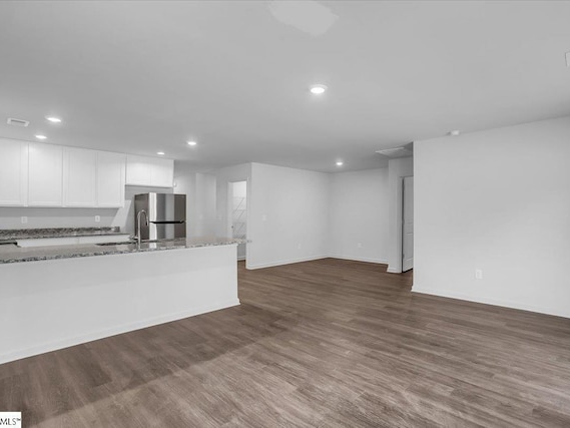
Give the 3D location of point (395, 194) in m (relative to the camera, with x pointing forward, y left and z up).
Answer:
(6.37, -2.32, 0.40)

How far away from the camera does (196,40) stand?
2.04 m

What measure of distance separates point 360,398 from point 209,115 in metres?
3.15

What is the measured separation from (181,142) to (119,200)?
1.82m

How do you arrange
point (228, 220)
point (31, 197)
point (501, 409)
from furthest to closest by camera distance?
point (228, 220)
point (31, 197)
point (501, 409)

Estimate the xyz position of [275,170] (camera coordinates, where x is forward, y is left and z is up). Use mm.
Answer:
(7261, 206, 1020)

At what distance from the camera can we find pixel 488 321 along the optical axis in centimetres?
348

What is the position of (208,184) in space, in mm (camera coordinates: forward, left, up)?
(8800, 2161, 829)

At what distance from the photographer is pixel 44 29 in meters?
1.94

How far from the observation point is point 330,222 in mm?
8681

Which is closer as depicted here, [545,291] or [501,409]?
[501,409]

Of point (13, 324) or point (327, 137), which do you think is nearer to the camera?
point (13, 324)

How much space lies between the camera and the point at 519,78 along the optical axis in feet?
8.33

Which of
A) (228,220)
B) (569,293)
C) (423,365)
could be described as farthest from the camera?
(228,220)

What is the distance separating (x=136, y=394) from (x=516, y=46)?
138 inches

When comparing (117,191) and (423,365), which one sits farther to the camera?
(117,191)

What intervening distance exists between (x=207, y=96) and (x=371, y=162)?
4.61 m

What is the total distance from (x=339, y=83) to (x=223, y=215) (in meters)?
5.39

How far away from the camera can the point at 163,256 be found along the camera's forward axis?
11.8 feet

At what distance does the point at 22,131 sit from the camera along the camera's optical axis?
4.27 metres

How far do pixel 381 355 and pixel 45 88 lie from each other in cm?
382

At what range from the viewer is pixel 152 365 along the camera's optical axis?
8.31 ft

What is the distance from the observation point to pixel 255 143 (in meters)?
4.99
